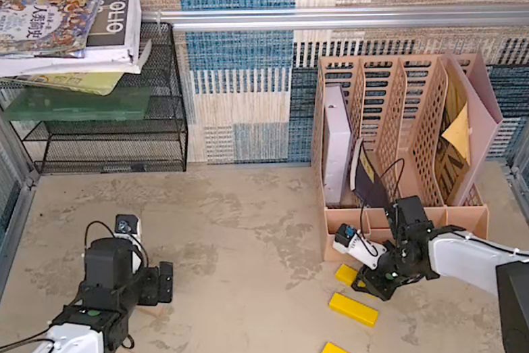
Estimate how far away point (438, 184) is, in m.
1.075
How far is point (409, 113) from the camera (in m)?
1.167
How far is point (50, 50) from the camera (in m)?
0.773
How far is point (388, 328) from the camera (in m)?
0.968
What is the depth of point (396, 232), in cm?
86.3
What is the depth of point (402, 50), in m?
1.048
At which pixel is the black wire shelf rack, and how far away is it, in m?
(158, 142), 1.212 m
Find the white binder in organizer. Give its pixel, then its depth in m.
(338, 126), 1.007 m
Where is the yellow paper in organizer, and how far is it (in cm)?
(457, 132), 92.3 cm
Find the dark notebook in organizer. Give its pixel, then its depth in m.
(371, 186), 1.099 m
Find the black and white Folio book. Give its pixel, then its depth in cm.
(115, 44), 82.1 cm
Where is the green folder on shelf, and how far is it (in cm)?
(120, 105), 102.0 cm
